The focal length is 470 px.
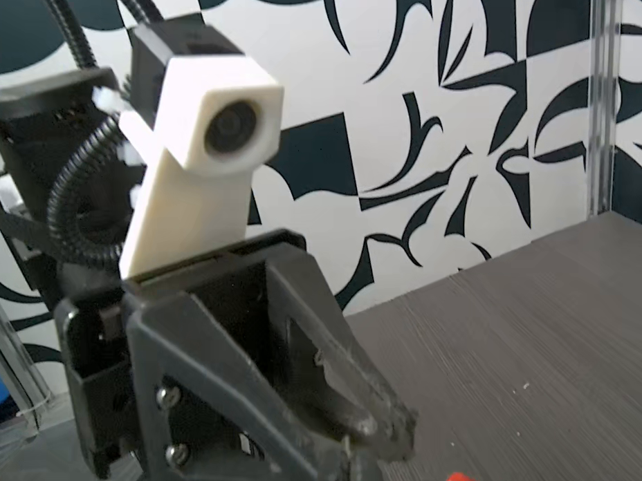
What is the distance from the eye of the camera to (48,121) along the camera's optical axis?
0.665 feet

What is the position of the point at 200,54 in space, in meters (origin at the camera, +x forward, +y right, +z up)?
(0.142, -0.037, 0.054)

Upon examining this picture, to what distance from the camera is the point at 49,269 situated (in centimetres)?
27.4

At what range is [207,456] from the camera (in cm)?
16.6

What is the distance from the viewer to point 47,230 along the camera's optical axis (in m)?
0.218

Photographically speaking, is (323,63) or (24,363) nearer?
(323,63)

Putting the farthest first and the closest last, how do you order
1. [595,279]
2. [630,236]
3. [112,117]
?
[630,236], [595,279], [112,117]

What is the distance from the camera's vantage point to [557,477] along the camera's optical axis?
1.542ft

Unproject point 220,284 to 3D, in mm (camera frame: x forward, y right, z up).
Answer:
(178, -37, -15)

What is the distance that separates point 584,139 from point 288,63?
0.578m

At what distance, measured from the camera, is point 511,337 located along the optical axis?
638mm

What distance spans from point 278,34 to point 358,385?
57.9 cm

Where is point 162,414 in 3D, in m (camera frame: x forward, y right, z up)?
(0.158, -0.051, -0.052)

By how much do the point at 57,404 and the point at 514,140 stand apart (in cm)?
84.1

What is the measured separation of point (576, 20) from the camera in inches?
29.23

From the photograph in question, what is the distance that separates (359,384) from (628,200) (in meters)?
0.881

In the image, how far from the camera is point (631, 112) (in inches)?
30.11

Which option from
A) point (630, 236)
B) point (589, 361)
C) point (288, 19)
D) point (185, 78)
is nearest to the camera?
point (185, 78)

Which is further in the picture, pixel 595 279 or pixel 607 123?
pixel 607 123

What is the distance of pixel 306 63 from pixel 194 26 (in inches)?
21.16

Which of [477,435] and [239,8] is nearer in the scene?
[477,435]

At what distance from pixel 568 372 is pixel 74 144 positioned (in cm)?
58.0

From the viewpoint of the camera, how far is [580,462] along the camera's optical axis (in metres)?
0.476
